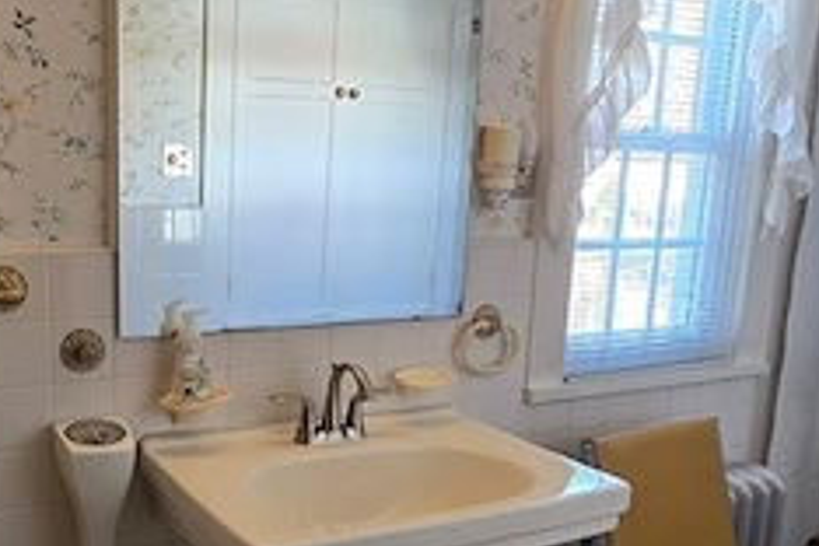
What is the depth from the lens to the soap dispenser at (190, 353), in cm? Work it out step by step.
Edges: (167, 305), (197, 412)
Real size parallel to the image plane ≈ 19.6 cm
Size in pixels = √((197 − 167)² + (412 − 305)²) = 111 px
Focal length ≈ 920 px
Depth = focal length × real size / size in pixels = 920 × 19.6 / 111 = 162.5 cm
